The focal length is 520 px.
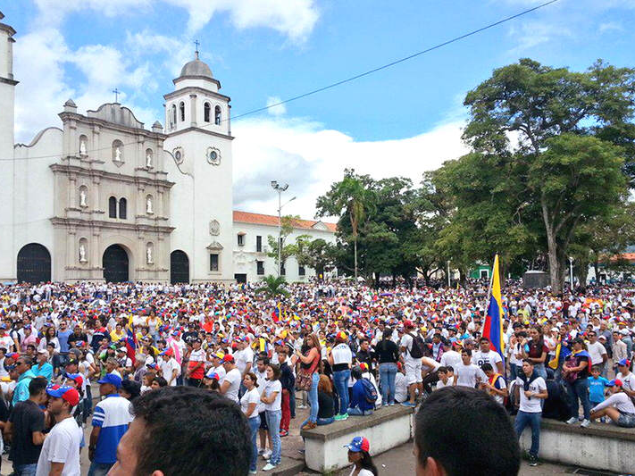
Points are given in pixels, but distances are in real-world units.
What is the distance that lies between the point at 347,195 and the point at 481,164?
50.7 feet

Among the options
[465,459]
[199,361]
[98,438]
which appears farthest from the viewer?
[199,361]

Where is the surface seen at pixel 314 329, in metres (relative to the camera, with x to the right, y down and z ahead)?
(-0.07, 2.49, 14.12)

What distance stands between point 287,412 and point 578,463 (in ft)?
14.8

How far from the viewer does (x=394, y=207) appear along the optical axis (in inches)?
1911

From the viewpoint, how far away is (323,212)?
47.9 meters

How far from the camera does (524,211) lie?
33324 mm

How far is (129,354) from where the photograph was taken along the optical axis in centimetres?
1125

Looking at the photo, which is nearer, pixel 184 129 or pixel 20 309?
pixel 20 309

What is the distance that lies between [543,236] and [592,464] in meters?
28.4

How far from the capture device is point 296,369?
417 inches

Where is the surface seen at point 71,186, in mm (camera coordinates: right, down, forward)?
(-17905, -3774, 38078)

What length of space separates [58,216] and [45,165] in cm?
371

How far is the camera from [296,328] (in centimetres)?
1523

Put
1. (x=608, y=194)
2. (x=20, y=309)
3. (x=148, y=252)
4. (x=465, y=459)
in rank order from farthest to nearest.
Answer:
(x=148, y=252), (x=608, y=194), (x=20, y=309), (x=465, y=459)

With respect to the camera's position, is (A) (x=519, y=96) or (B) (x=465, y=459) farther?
(A) (x=519, y=96)

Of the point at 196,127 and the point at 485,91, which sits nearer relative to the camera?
the point at 485,91

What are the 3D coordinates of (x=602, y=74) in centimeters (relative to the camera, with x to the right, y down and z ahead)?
(1691, -970, 3103)

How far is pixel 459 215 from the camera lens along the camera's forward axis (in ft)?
110

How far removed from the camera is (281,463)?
24.7 ft

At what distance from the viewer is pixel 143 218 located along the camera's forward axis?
42488mm

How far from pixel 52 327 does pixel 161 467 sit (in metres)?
13.1

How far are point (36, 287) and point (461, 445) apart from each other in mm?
32422
